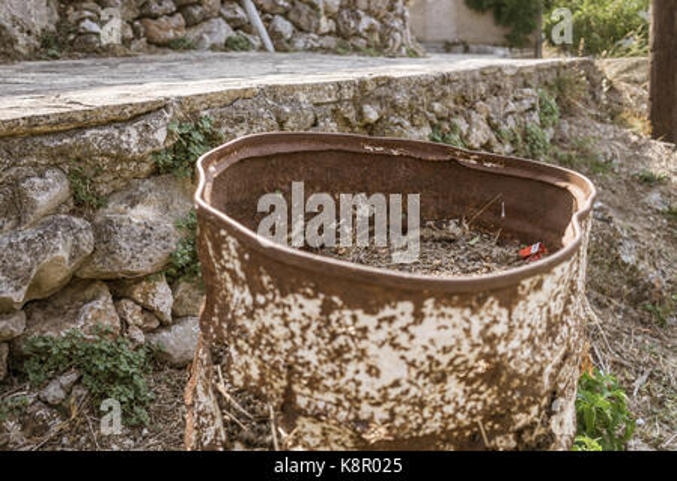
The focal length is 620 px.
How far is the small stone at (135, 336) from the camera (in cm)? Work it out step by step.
Endpoints: (126, 327), (145, 344)
True size ≈ 8.7 cm
Size in pixels = √((145 - 126)² + (344 - 327)²) = 25 px
Depth = focal length · true size / size in pixels = 620 · 8.7 / 25 = 215.8 cm
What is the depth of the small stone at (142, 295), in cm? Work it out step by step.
Endpoints: (109, 284), (172, 321)
True size ≈ 25.5 cm
Size in pixels = √((172 - 109)² + (321 - 284)²) = 73 px
Depth = focal length · true size / size in pixels = 620 · 25.5 / 73 = 216.6 cm
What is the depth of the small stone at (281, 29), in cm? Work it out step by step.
Endpoints: (268, 27), (294, 27)
True size ≈ 25.5 cm
Size in pixels = 294 - 268 = 26 px
Depth = focal length · true size / size in pixels = 620 · 25.5 / 26 = 608.1 cm
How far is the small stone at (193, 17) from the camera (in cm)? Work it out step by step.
Endpoints: (183, 19), (205, 10)
True size ≈ 19.5 cm
Size in pixels = √((205 - 183)² + (19 - 10)²) = 24 px
Depth = focal length · true size / size in pixels = 620 · 19.5 / 24 = 503.8 cm
